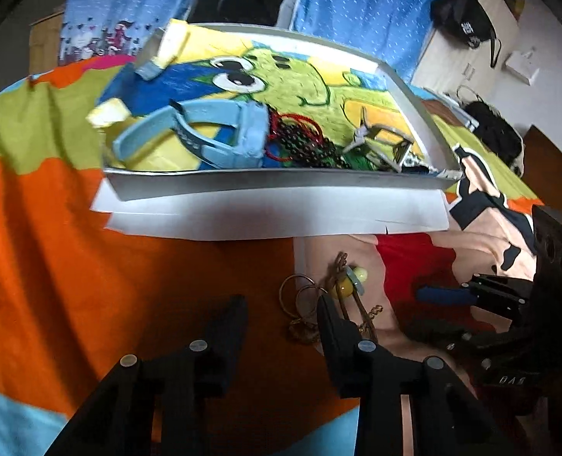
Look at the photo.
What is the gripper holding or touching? Its fingers are open around a small bunch of metal rings and beads, and it doesn't clearly have hold of anything.
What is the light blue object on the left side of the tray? It looks like a light blue plastic hair claw clip.
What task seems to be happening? The robot seems to be moving small items, such as jewelry or hair accessories, between the cloth and the tray.
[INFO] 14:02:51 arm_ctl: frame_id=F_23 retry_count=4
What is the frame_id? F_23
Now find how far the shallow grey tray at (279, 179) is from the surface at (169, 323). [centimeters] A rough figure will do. Approx. 11 centimetres
